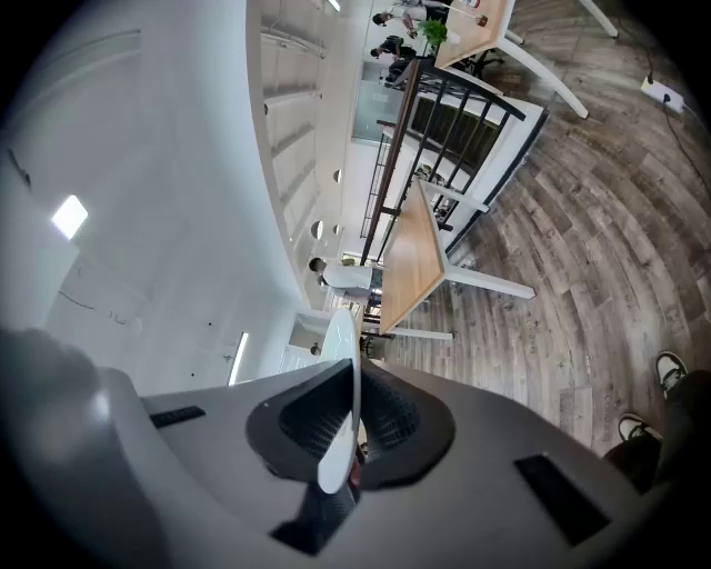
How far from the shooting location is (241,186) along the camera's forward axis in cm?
143.3

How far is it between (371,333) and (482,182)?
116.62 inches

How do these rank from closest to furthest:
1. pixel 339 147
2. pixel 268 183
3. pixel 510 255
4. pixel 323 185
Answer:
pixel 510 255, pixel 268 183, pixel 339 147, pixel 323 185

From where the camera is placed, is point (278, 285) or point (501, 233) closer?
point (501, 233)

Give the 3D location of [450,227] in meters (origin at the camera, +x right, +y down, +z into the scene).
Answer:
(0.935, -0.517, 1.523)

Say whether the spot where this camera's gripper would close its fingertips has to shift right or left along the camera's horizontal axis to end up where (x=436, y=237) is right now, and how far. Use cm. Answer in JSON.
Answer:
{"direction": "right", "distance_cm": 37.2}

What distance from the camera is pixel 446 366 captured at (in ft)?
4.43

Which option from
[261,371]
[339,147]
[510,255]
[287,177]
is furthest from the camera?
[339,147]

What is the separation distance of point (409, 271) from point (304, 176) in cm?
533.1

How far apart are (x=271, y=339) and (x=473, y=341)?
394.2 cm

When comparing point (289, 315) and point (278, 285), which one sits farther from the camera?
point (289, 315)

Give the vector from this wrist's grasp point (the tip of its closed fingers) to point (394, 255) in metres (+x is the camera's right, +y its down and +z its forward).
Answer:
(0.329, -0.256, 1.297)

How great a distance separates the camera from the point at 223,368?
8.758 ft

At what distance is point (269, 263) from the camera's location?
8.867 ft

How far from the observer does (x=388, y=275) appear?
1499 mm

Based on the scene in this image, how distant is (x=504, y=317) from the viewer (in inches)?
34.70

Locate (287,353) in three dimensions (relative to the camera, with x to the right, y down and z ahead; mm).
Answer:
(-1654, 1781, 3629)

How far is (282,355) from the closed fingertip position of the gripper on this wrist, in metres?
4.13

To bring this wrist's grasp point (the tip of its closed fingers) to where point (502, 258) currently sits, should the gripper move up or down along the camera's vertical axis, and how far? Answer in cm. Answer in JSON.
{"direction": "up", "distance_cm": 19.9}

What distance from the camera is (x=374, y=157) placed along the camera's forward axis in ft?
16.45

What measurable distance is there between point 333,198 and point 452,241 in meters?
5.51

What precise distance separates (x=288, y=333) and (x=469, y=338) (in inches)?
144.52

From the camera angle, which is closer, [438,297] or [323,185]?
[438,297]

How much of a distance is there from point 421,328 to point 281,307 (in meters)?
3.33

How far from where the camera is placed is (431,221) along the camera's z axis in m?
0.79

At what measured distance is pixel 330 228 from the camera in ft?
22.90

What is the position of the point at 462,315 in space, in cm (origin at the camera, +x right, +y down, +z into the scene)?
(93.2, 32.0, 132.8)
